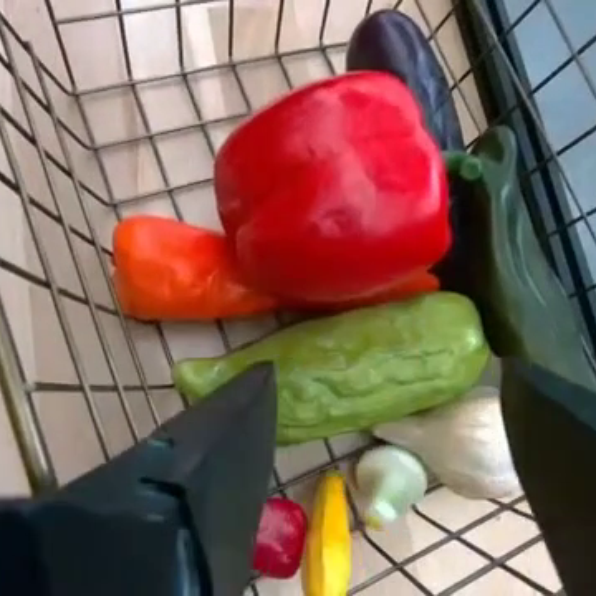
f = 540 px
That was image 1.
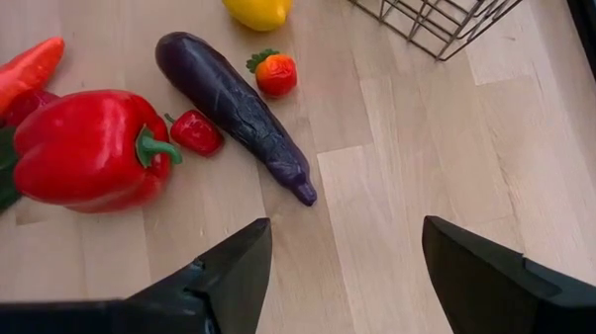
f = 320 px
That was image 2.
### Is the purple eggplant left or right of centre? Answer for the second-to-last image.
right

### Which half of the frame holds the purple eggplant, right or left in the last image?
left

